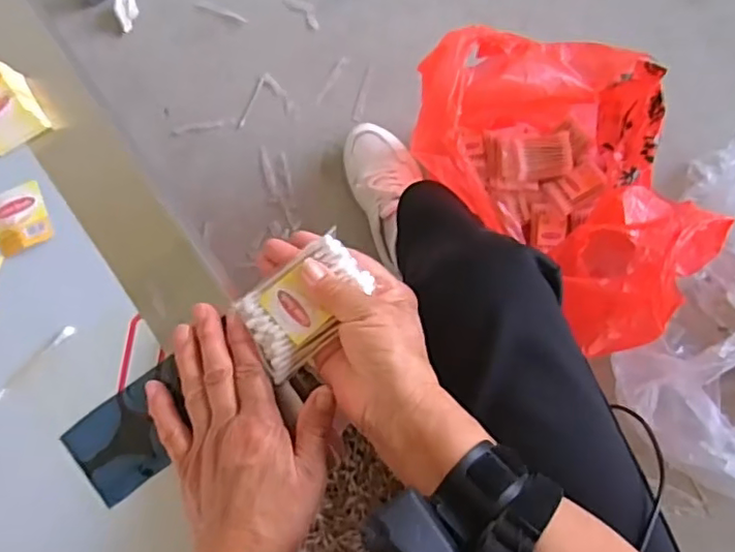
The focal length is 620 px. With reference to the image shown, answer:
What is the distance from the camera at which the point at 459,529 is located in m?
0.31

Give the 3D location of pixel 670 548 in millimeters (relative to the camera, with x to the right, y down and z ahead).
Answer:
(180, 162, 344)

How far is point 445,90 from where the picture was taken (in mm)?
615

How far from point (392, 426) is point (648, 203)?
0.45m

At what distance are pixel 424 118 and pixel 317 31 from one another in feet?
1.18

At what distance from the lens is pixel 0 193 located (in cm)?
45.5

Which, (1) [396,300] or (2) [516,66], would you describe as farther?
(2) [516,66]

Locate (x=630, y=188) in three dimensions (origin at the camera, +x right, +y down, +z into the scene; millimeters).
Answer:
(288, -95, 648)

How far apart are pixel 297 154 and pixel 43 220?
0.49m

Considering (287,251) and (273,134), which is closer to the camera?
(287,251)

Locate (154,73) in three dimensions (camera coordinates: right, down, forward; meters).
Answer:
(-0.309, -0.298, 0.963)

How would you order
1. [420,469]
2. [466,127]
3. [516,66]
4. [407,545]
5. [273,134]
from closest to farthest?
[407,545] → [420,469] → [516,66] → [466,127] → [273,134]

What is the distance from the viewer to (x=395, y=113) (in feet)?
2.95

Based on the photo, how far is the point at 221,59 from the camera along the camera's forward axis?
937 millimetres

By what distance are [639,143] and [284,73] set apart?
0.51m

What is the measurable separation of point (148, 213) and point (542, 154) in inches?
20.77

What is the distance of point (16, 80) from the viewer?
1.495 ft

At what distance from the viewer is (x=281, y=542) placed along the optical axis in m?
0.36

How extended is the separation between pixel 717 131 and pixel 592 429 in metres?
0.64

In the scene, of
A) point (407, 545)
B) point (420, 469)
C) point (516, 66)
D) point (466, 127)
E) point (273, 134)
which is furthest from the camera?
point (273, 134)

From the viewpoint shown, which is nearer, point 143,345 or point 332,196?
point 143,345

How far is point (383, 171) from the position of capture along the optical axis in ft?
2.66

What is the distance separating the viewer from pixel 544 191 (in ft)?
2.65
